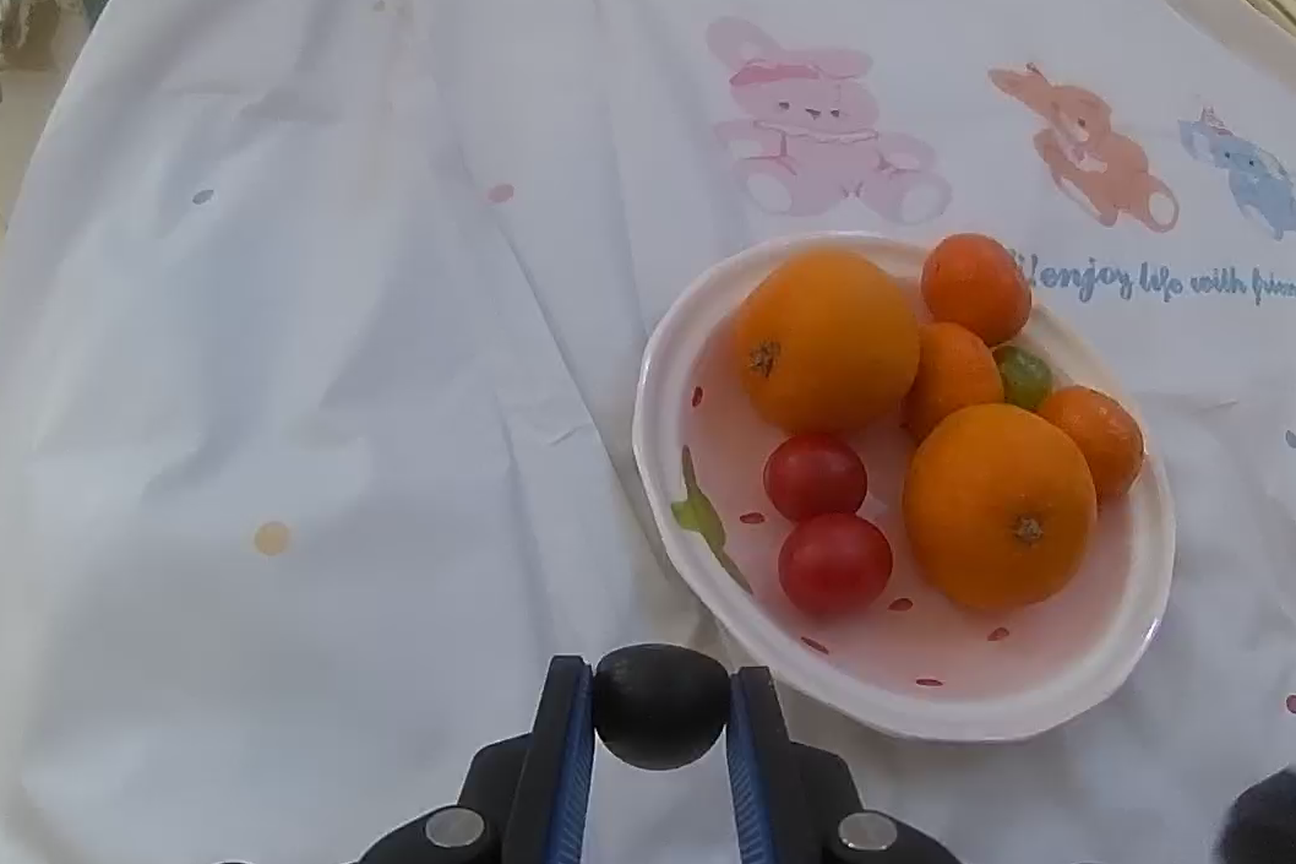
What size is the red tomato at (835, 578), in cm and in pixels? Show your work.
Real span ≈ 2.9 cm
Edges: (835, 514), (835, 615)
Apparent span = 615 - 514 = 101 px
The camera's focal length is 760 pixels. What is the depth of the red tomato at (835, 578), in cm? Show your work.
Depth = focal length * real span / apparent span = 760 * 2.9 / 101 = 21.8 cm
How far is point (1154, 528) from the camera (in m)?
0.23
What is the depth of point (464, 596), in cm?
20.1
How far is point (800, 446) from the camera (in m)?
0.23
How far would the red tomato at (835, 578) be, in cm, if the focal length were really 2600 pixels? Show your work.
Depth = focal length * real span / apparent span = 2600 * 2.9 / 101 = 74.7 cm
